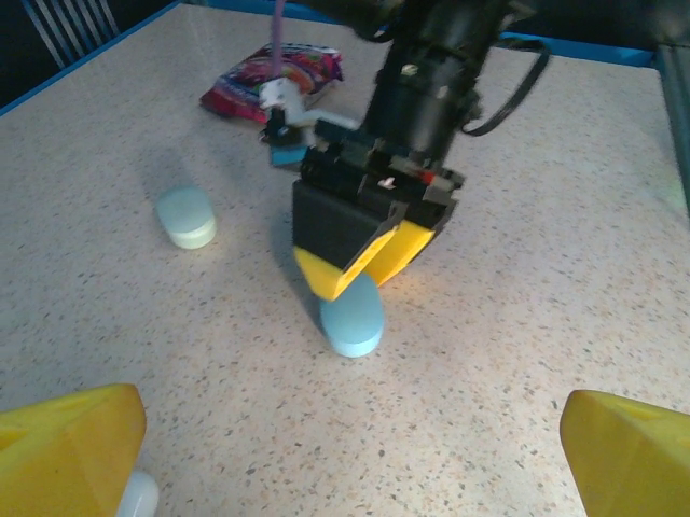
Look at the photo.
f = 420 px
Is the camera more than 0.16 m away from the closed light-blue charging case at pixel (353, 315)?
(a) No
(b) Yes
b
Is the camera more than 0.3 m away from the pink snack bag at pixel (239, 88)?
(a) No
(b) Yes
b
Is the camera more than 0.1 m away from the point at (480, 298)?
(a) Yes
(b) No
a
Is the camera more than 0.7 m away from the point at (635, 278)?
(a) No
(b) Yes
a
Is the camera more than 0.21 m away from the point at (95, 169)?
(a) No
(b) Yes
b
